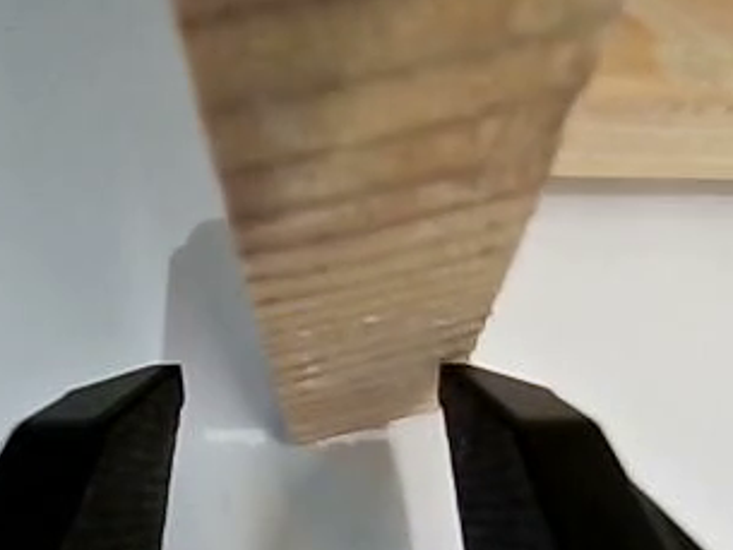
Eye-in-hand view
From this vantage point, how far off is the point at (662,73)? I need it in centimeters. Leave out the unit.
11.8
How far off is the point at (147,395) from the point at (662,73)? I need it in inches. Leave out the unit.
3.6
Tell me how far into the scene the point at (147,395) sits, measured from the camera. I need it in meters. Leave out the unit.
0.080
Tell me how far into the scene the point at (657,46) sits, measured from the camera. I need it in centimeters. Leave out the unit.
12.0
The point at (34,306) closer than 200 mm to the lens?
yes
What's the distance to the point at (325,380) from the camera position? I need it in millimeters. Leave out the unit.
94
